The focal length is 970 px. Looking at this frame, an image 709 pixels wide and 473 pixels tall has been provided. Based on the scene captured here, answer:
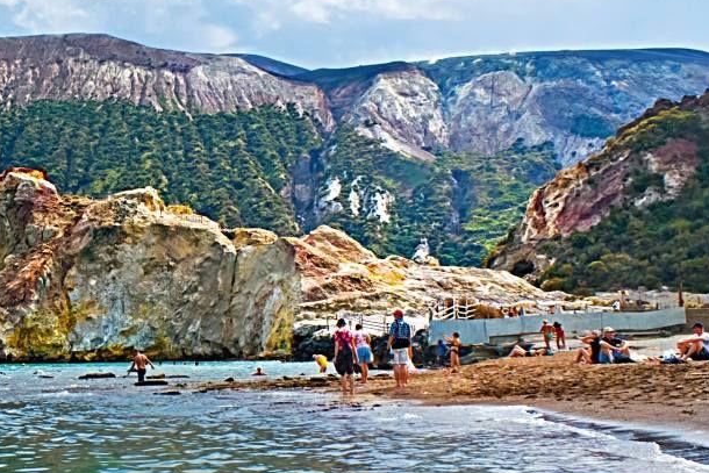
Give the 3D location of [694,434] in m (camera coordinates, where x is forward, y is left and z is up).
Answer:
(15.79, -5.27, -3.07)

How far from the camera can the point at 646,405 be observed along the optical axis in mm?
20391

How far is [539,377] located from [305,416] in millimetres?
8594

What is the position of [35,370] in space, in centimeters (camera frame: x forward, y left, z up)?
(6215, 2066, -869)

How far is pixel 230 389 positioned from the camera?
35.6 m

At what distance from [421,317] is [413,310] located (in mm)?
6328

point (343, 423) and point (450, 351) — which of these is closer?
point (343, 423)

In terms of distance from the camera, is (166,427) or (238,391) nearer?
(166,427)

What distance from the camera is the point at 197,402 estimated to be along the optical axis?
2983 cm

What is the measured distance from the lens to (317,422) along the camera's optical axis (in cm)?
2199

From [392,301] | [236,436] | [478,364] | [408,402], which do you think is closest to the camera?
[236,436]

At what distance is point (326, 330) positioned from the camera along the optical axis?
231ft

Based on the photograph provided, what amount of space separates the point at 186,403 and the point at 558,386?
1095 cm

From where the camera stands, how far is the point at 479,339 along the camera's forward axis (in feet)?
163

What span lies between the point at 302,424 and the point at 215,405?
759 centimetres

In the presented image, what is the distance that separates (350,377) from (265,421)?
7.71m

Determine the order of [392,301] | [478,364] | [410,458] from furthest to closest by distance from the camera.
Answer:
[392,301] > [478,364] > [410,458]

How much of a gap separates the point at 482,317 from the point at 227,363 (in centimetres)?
2402

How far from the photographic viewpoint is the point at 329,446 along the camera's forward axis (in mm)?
17409

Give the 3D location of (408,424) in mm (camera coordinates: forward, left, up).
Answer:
(20823, -1115, -3951)

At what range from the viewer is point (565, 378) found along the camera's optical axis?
27.7 m

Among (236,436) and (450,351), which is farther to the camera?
(450,351)

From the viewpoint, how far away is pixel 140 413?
26.4 metres
